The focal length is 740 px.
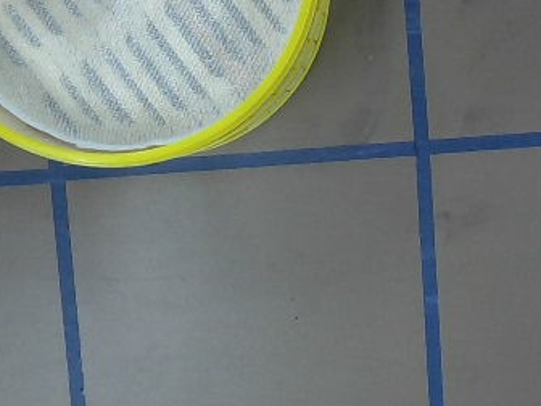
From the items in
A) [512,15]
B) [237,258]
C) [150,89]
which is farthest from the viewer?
[237,258]

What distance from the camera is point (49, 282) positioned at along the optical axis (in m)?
0.530

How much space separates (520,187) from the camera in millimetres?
485

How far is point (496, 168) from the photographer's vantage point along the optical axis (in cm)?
48.6

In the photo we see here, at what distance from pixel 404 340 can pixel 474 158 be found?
13.3 cm

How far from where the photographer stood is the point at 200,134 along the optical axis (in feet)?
1.247

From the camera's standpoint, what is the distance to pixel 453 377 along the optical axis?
0.508m

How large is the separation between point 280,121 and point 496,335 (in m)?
0.208

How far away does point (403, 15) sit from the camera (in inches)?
18.85

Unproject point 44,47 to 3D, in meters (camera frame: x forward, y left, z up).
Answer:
(0.421, 0.122, 0.085)

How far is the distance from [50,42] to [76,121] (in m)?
0.045

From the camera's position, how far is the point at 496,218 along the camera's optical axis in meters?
0.490

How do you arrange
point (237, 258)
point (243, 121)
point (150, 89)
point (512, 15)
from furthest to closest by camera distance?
point (237, 258), point (512, 15), point (150, 89), point (243, 121)

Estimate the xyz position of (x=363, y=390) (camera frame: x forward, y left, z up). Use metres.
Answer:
(0.516, -0.064, -0.129)

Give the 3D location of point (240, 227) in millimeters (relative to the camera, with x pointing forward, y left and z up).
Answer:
(510, 20, -17)

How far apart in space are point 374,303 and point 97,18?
253 millimetres

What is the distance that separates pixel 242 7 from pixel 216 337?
231 millimetres

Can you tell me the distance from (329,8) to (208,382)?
26.6 centimetres

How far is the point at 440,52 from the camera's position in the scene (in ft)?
1.573

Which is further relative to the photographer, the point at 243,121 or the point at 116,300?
the point at 116,300

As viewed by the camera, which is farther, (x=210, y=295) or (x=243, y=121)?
(x=210, y=295)

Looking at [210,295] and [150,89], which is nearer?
[150,89]

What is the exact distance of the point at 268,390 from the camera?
1.718 ft
